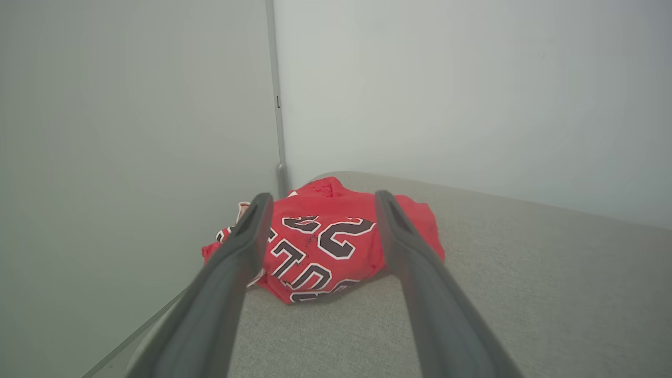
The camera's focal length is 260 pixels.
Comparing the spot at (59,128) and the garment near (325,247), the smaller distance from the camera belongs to the garment near (325,247).
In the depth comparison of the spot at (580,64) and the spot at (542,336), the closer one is the spot at (542,336).
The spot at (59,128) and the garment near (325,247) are 45.6 cm apart.
